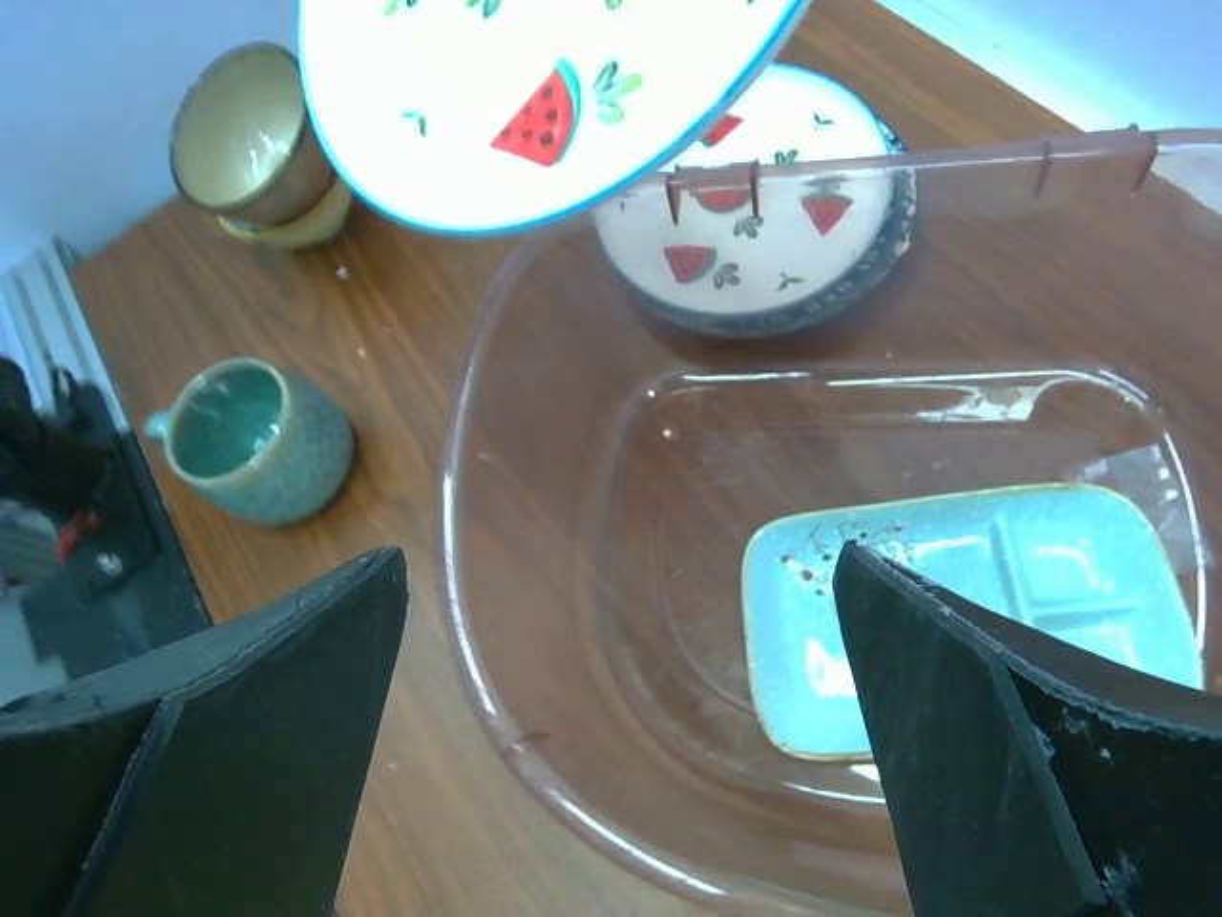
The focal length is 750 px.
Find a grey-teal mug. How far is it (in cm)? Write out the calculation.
Pixel: (291, 428)
Endpoints: (195, 379), (321, 505)
Apparent span = sqrt((321 - 195)^2 + (505 - 379)^2) = 178 px
Actual span: about 11.9 cm
Distance = focal length * actual span / apparent span = 750 * 11.9 / 178 = 50.1 cm
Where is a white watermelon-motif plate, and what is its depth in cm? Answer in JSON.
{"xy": [472, 115], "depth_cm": 24.0}
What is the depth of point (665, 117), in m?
0.197
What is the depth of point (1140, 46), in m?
0.488
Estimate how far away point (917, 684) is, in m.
0.108
